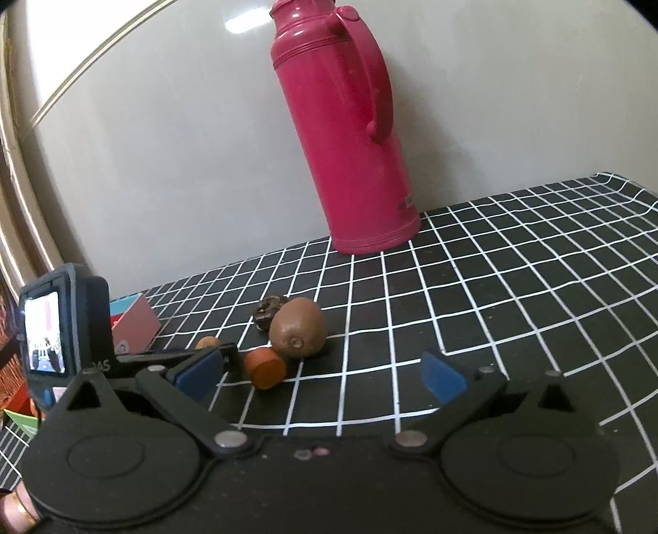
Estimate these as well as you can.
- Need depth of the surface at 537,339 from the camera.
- Along the camera's viewing axis, the surface at 537,339 is 185 mm out.
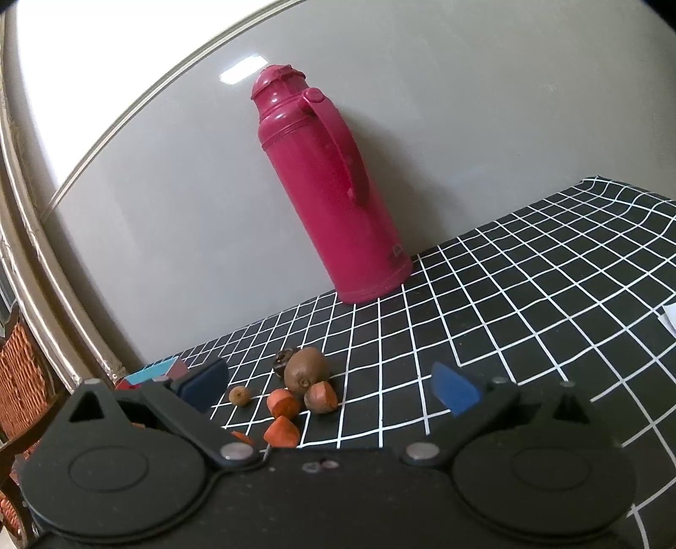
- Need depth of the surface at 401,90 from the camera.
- Along the camera's viewing axis, the surface at 401,90 is 454 mm out.
